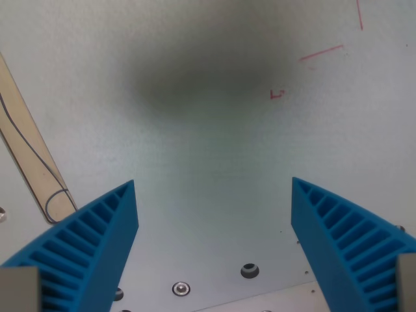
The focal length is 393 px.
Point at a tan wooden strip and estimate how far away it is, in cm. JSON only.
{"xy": [30, 139], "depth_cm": 33.3}
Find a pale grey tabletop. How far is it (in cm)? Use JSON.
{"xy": [214, 150], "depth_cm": 34.2}
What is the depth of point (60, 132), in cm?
33.1
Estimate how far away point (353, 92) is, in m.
0.324
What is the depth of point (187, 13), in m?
0.295
